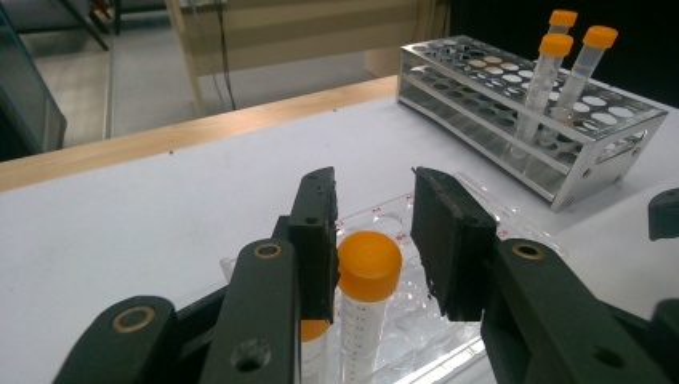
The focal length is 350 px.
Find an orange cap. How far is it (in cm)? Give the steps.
Location: (369, 252)
Edge pixels: (369, 231), (369, 301)
Size in the image = 301 - 231 = 70 px
Real size ≈ 1.9 cm
Distance from the camera = focal length · real size / size in the image = 350 · 1.9 / 70 = 9.5 cm
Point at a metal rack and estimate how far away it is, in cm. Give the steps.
Location: (463, 79)
Edge pixels: (399, 78), (629, 167)
Size in the image = √((629 - 399)² + (167 - 78)²) = 247 px
Real size ≈ 25.2 cm
Distance from the camera = focal length · real size / size in the image = 350 · 25.2 / 247 = 35.7 cm
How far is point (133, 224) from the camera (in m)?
0.283
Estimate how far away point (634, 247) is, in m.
0.267
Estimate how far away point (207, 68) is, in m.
1.429
